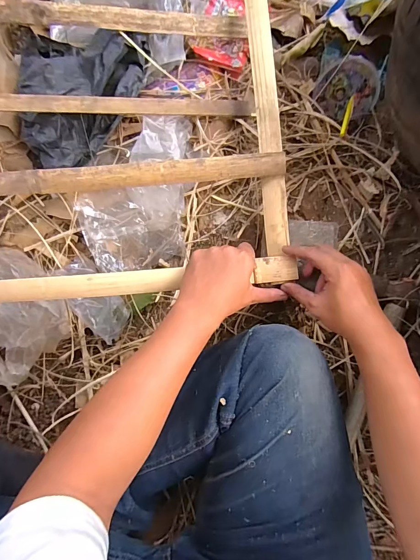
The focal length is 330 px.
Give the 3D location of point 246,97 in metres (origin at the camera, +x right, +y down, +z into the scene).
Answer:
(0.058, -0.291, 0.525)

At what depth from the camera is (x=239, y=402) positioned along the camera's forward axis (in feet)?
1.246

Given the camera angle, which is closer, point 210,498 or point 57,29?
point 210,498

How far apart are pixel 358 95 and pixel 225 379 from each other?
0.453 m

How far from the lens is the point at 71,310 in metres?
0.517

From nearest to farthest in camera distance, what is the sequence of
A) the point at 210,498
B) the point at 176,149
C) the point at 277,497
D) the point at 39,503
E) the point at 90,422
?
1. the point at 39,503
2. the point at 90,422
3. the point at 277,497
4. the point at 210,498
5. the point at 176,149

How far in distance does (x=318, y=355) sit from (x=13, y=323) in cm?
44.3

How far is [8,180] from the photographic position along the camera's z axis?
43.2 cm

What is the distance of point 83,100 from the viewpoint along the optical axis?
46.5 cm

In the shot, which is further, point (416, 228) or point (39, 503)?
point (416, 228)

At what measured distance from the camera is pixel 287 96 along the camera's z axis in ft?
1.778

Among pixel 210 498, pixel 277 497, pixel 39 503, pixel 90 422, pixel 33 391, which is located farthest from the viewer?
pixel 33 391

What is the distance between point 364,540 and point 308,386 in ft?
0.659

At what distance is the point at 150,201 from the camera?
0.485 metres

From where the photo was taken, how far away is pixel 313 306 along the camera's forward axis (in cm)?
39.0

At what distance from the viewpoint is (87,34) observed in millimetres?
552

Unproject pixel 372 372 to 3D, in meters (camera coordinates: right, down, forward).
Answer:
(0.170, 0.096, 0.343)

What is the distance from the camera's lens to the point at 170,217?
483mm

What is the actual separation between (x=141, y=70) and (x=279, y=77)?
22.0 centimetres

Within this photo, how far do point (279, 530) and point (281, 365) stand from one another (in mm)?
174

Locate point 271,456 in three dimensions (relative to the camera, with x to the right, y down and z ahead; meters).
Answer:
(0.067, 0.191, 0.357)

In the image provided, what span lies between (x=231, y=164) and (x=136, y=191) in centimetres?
14.1

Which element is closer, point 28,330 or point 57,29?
point 28,330
